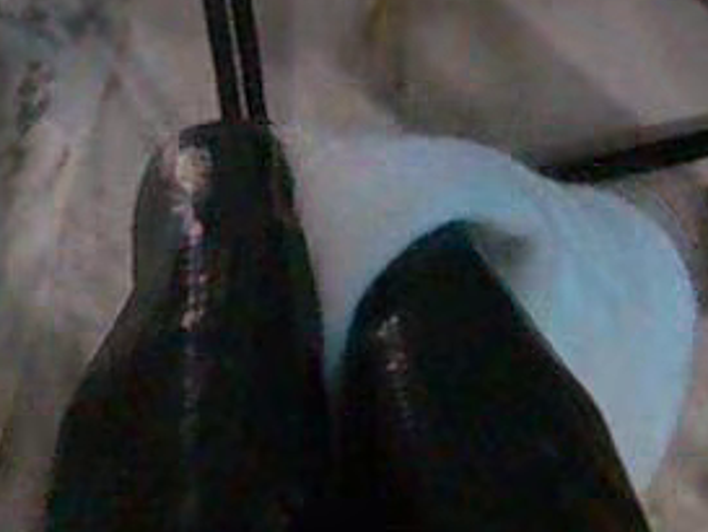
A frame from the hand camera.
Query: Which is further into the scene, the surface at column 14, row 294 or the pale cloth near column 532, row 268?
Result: Comparing the pale cloth near column 532, row 268 and the surface at column 14, row 294, the more distant object is the surface at column 14, row 294.
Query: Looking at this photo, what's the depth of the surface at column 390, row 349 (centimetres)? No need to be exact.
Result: From the viewpoint of this photo, the surface at column 390, row 349 is 7 centimetres away.
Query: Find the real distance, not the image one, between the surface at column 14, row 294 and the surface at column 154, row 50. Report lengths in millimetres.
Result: The surface at column 14, row 294 and the surface at column 154, row 50 sit about 298 millimetres from each other.
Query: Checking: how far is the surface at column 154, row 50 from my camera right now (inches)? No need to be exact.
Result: From the viewpoint of this photo, the surface at column 154, row 50 is 40 inches away.
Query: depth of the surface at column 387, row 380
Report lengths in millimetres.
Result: From the viewpoint of this photo, the surface at column 387, row 380 is 65 millimetres away.
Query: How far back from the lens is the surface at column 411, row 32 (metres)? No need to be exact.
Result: From the lens, the surface at column 411, row 32 is about 1.04 metres away.
